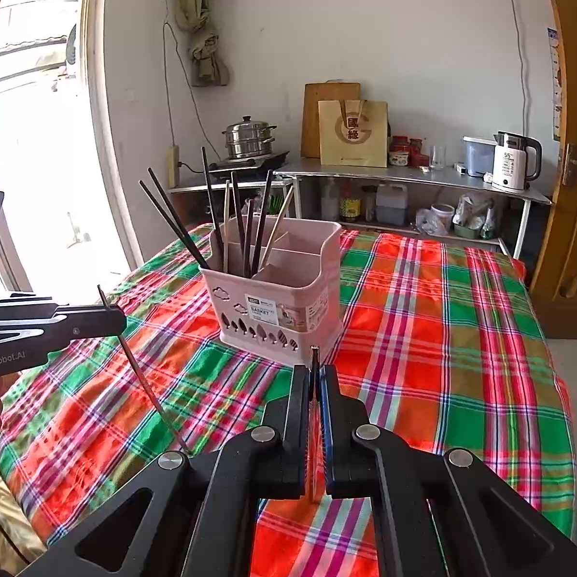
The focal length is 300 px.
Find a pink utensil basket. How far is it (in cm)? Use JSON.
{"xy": [274, 314], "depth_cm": 30.9}
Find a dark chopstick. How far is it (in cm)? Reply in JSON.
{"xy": [258, 251], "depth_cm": 29.9}
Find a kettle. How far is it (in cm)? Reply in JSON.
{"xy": [510, 166], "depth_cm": 86.8}
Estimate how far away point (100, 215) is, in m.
1.26
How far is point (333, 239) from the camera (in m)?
0.30
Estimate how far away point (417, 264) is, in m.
0.52
